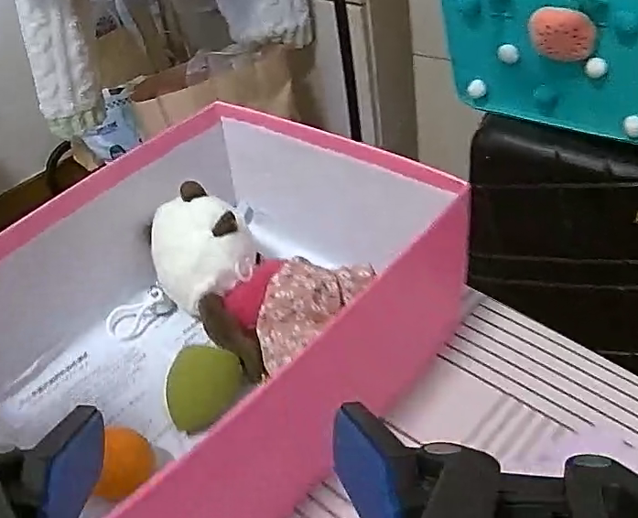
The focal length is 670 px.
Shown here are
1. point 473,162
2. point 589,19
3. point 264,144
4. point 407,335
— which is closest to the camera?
point 407,335

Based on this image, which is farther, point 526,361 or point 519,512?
point 526,361

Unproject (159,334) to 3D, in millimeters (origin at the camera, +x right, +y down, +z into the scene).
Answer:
(-107, 51, 453)

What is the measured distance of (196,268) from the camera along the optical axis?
42.4 cm

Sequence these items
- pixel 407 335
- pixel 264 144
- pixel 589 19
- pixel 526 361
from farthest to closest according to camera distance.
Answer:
1. pixel 589 19
2. pixel 264 144
3. pixel 526 361
4. pixel 407 335

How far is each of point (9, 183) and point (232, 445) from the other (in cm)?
162.7

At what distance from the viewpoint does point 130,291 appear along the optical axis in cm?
47.0

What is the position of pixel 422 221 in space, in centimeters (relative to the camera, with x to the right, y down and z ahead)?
(6.2, -2.3, 40.5)

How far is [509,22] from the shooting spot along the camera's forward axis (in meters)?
0.81

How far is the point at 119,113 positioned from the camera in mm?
1432

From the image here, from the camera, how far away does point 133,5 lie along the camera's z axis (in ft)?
5.22

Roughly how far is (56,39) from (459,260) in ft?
3.14

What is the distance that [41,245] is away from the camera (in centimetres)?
39.7

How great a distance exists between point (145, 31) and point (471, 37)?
1.04m

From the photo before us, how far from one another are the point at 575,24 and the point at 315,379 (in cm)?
62.6

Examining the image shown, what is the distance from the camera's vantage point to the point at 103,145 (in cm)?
148.4

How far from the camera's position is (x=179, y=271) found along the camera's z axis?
429mm

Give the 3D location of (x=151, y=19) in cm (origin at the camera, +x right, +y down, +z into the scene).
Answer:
(-41.7, -62.1, 164.6)

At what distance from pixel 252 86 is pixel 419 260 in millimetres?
1051

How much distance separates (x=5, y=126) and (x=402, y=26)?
1.02 meters

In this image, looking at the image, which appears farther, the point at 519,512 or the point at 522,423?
the point at 522,423

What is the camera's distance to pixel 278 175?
47.5 centimetres

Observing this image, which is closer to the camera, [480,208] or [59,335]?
[59,335]
